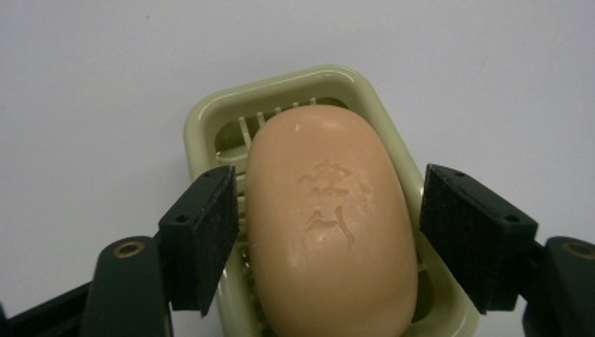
### Checking: how far is the pale green slotted soap dish at pixel (281, 79) from my camera right now?
5.3in

### What's the as-the-crow-flies distance from the pale green slotted soap dish at pixel (281, 79) to the peach oval soap bar at pixel (330, 232)?
3.3in

### depth of the surface at (372, 66)
7.0in

### How far away does the surface at (25, 186) sit from the point where this was shot?
5.8in

### Which is nearer in depth, the surface at (171, 243) or the surface at (251, 80)?
The surface at (171, 243)

### Where along the depth axis is the peach oval soap bar at pixel (330, 232), counting from the camera?
2.9in

### How far does the camera sit from the surface at (176, 63)?
7.1in

